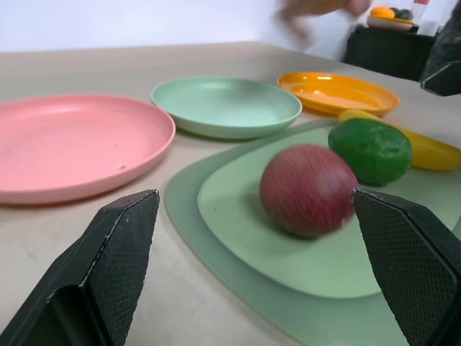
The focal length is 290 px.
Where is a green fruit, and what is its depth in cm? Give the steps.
Position in the image: (375, 149)
Endpoints: (347, 120), (399, 177)
Size in the image = √((399 − 347)² + (177 − 120)²) = 77 px
True size ≈ 6.5 cm
Distance from the camera = focal length × true size / size in the image = 290 × 6.5 / 77 = 24.5 cm
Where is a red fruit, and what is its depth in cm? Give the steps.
Position in the image: (307, 184)
Endpoints: (274, 156), (342, 223)
Size in the image = √((342 − 274)² + (223 − 156)²) = 95 px
True size ≈ 5.7 cm
Distance from the camera = focal length × true size / size in the image = 290 × 5.7 / 95 = 17.4 cm
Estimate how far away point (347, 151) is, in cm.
24.1
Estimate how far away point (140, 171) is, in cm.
23.1
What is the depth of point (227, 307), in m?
0.147
